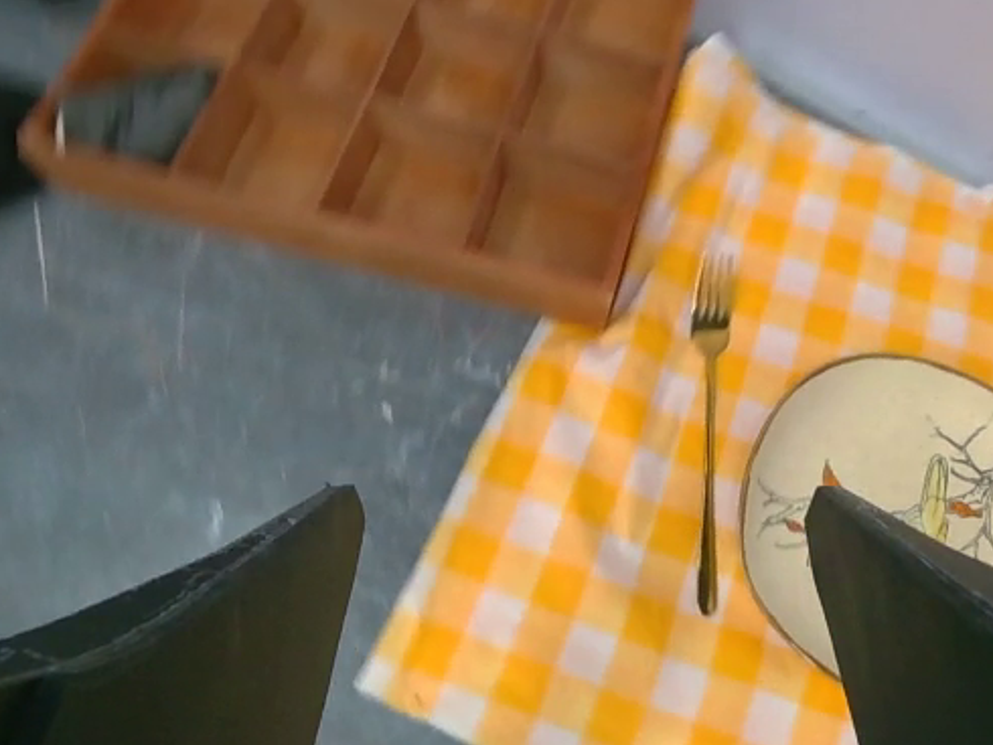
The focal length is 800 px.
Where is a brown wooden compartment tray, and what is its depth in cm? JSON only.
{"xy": [473, 160], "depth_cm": 49.5}
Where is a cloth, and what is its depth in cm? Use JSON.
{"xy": [546, 636], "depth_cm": 41.4}
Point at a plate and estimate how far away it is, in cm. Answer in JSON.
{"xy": [902, 430], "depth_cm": 46.4}
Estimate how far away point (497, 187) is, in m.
0.491
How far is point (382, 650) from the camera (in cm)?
40.2
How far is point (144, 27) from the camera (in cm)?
50.3
